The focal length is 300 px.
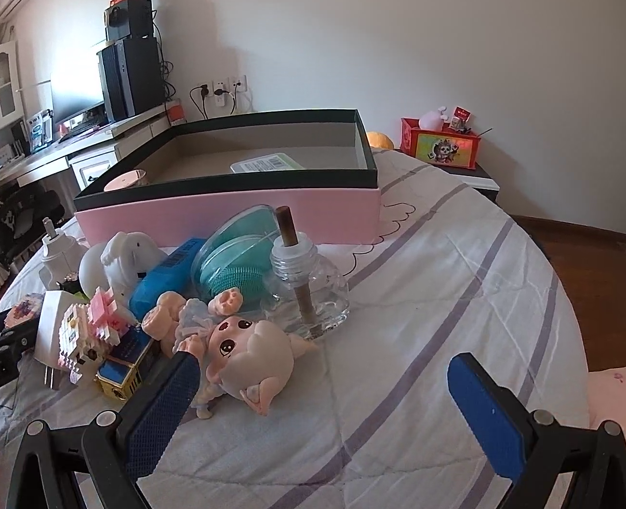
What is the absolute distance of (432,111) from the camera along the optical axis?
1126mm

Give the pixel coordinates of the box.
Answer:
(232,212)

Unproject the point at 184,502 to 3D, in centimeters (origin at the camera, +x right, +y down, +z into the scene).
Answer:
(-5.6, 10.3, 8.3)

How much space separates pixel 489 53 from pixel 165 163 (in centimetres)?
146.3

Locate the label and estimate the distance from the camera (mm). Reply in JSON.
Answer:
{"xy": [264, 164], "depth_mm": 270}

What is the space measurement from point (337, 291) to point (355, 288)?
2.6cm

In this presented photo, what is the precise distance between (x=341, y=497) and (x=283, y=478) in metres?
0.03

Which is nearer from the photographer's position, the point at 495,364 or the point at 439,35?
the point at 495,364

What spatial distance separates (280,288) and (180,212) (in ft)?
0.39

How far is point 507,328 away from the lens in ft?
0.48

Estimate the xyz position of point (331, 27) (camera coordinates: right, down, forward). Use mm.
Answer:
(73, -1007, 1033)

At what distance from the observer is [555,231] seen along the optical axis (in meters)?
1.47

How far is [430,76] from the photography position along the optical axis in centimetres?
111.8

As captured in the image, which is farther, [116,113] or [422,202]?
[116,113]

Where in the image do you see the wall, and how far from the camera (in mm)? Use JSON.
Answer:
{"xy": [424, 27], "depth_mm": 973}

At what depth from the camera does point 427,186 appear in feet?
0.97

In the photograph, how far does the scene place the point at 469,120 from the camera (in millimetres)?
1211

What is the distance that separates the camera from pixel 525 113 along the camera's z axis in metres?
1.12

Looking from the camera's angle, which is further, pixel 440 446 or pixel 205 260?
pixel 205 260

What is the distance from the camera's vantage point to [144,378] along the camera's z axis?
127 mm
